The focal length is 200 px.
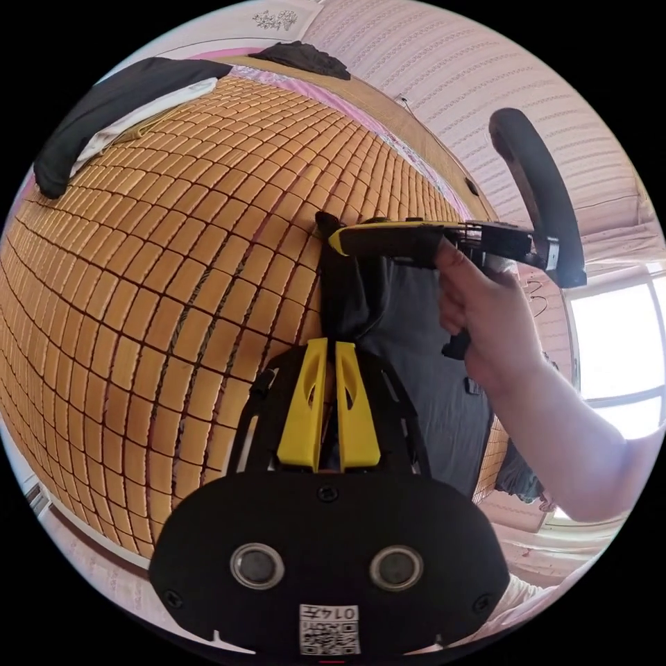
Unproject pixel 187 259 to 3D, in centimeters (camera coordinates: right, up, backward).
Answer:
(-13.5, 7.1, -13.8)

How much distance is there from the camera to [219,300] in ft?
0.497

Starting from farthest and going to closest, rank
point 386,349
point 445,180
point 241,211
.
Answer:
point 445,180
point 386,349
point 241,211

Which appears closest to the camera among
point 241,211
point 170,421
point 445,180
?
point 170,421

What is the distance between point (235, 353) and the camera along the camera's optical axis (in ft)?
0.507

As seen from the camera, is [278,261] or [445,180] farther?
[445,180]

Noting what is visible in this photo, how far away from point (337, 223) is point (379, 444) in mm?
222

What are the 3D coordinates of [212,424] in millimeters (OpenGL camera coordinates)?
(-105, -72, -136)

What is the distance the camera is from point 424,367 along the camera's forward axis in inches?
11.14

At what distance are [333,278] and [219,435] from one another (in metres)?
0.187

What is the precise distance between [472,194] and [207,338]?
4.424ft

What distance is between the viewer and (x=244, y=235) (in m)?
0.168

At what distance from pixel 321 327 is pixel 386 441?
5.83 inches

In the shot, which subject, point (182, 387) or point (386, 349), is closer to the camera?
point (182, 387)

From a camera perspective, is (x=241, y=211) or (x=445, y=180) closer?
(x=241, y=211)

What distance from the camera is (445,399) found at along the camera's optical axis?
308 millimetres

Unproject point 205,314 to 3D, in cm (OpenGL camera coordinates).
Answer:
(-11.2, 2.0, -14.4)

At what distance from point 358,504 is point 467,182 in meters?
1.436

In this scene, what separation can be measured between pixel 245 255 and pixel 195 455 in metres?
0.187

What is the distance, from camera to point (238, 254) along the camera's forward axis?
6.44 inches

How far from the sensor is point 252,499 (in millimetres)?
41

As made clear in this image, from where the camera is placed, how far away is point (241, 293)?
162mm

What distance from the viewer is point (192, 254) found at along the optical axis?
14.0 cm
